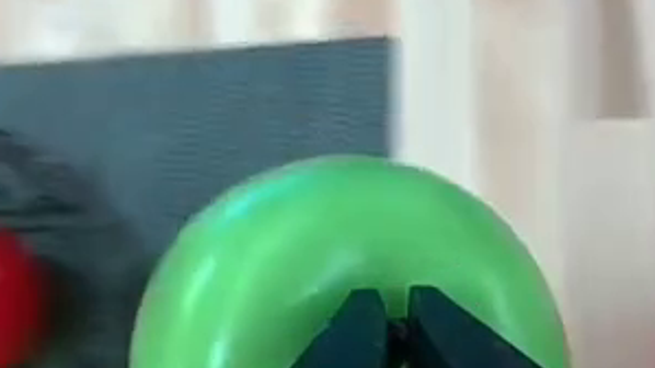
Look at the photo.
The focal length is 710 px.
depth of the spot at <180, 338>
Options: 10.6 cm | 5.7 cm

10.6 cm

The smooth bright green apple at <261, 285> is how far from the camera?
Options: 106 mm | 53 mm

106 mm

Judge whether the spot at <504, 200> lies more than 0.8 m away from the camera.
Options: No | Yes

No

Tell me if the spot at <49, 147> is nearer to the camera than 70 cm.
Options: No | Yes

Yes

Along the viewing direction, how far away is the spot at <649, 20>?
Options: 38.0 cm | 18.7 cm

38.0 cm

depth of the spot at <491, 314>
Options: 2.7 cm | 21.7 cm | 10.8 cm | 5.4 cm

10.8 cm

